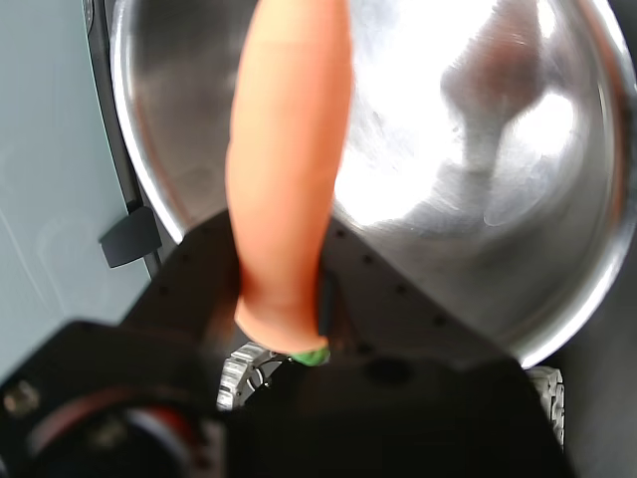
* **range delta point x=484, y=241 minus point x=620, y=112:** 14.0 centimeters.
* **point x=606, y=351 observed depth:** 20.0 centimeters.
* **range offset point x=31, y=279 behind point x=393, y=157:** 14.1 centimeters.
* **point x=197, y=48 camera range:** 19.7 centimeters.
* **lens-to-point x=99, y=185 distance:** 40.7 centimeters.
